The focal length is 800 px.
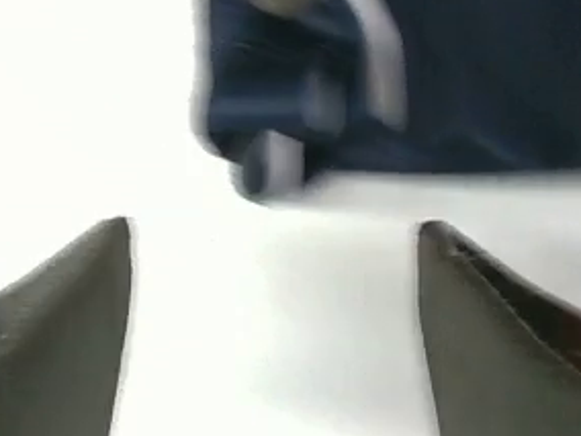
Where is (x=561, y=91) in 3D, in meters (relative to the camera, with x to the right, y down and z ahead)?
(0.072, -0.034, 0.211)

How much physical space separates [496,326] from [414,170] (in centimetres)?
13.5

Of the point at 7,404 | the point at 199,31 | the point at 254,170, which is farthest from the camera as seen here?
the point at 199,31

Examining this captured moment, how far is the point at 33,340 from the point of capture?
93mm

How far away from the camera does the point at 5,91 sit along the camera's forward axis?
0.835 feet

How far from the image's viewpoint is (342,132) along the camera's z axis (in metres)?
0.22

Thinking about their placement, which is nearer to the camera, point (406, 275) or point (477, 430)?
point (477, 430)

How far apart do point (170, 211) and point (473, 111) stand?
98mm

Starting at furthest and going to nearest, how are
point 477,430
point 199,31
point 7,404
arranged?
1. point 199,31
2. point 477,430
3. point 7,404

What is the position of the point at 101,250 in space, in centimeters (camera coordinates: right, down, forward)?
(-3.0, 0.5, 12.8)

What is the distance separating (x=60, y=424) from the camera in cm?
10.3

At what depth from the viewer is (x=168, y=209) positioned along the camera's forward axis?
0.25 metres

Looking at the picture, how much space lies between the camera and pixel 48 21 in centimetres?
25.0

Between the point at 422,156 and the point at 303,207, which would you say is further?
the point at 303,207

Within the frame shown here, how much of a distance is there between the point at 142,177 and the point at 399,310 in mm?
90

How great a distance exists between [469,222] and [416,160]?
0.03 meters

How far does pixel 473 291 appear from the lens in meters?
0.11

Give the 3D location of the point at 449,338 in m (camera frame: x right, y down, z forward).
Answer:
(0.024, 0.018, 0.122)

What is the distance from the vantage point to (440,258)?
125 mm

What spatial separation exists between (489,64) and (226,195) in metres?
0.09

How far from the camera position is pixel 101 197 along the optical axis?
0.26m

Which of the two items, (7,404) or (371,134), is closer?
(7,404)

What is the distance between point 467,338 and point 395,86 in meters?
0.12
